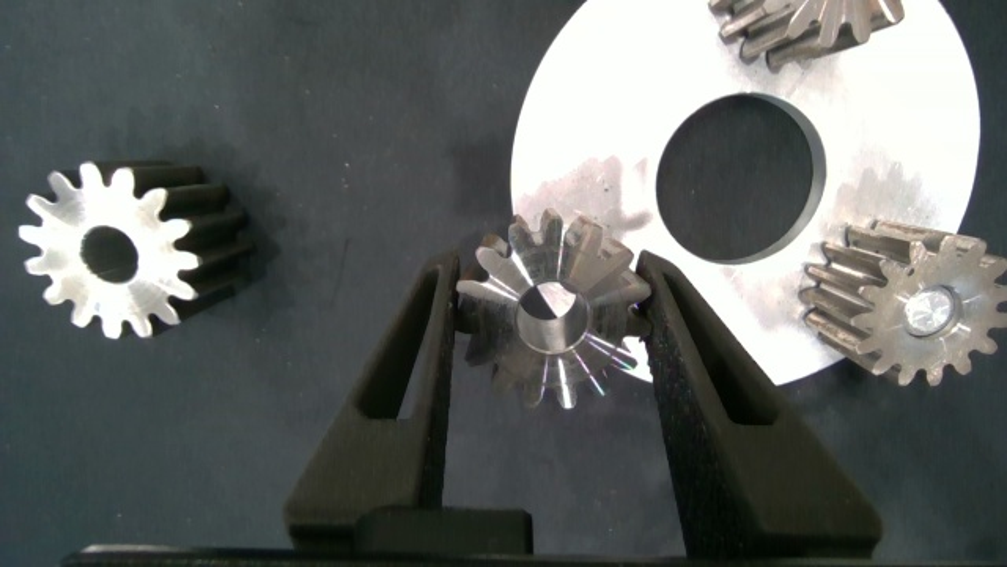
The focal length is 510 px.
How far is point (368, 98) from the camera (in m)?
0.156
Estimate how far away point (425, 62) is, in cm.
15.4
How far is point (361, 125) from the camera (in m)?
0.158
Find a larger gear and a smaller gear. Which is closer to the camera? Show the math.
Larger gear: pixel (582, 282), depth: about 10.7 cm
Smaller gear: pixel (907, 298), depth: about 13.8 cm
Depths: 10.7 < 13.8
Closer to the camera: larger gear
